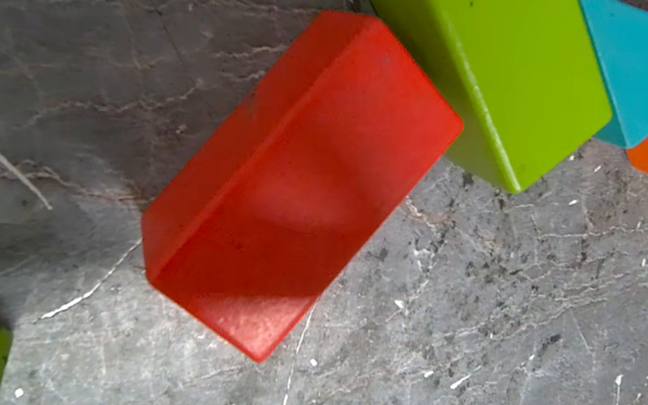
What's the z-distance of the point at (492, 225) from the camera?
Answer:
15.6 centimeters
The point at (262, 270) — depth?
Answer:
10.3 centimeters
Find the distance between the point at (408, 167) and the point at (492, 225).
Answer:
6.0 centimeters
